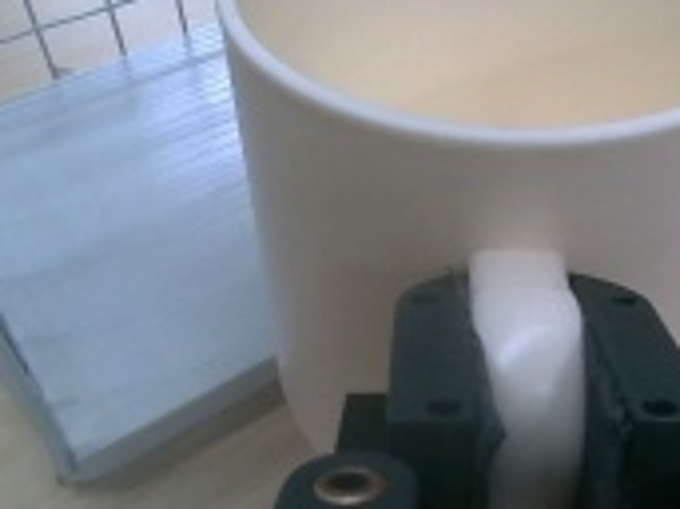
What distance separates the surface at x=21, y=475 from the camera in centimetres? No need to be exact. Leave out the unit.
23
How distant is the surface at x=459, y=415 from the surface at x=41, y=288 in centimetres? No need to be exact. Leave out the unit.
20
Distance of the surface at x=459, y=415 from camera < 10 centimeters?
yes
Relative to the camera, is the surface at x=507, y=29 nearer than the surface at x=347, y=212?
no
Hey, which is nearer the camera, the surface at x=260, y=85 or the surface at x=41, y=288?
surface at x=260, y=85
